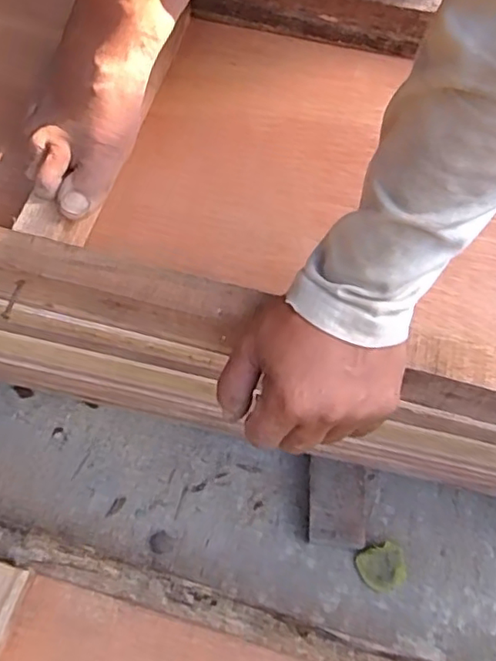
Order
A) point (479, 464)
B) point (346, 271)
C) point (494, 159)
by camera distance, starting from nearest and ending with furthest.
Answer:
point (494, 159) → point (346, 271) → point (479, 464)

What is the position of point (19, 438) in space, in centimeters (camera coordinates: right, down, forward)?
(-31.9, 14.7, 86.3)

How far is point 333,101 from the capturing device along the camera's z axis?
0.568 meters

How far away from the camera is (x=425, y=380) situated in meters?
0.415

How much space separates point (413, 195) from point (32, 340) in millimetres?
467

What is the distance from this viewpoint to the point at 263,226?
0.520 meters

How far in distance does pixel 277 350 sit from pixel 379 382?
0.066 metres

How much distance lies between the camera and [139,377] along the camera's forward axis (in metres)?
0.655

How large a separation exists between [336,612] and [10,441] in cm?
48.5

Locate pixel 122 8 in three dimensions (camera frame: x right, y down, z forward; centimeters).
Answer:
(-8.8, -22.6, 39.6)

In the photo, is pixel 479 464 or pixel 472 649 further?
pixel 472 649

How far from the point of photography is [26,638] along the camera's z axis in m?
0.735

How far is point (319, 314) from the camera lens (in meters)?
0.370

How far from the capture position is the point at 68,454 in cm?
85.2

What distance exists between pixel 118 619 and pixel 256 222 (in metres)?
0.507

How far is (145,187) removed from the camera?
53.6 centimetres

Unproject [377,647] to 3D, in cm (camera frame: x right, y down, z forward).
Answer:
(14.1, 34.0, 70.1)

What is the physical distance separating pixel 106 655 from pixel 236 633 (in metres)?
0.150

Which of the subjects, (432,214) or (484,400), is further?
(484,400)

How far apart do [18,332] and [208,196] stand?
25.9cm

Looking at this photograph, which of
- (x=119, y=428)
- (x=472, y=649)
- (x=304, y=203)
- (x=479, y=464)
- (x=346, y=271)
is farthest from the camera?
(x=119, y=428)

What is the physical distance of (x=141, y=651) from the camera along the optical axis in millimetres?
735

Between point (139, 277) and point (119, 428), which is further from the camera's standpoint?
point (119, 428)
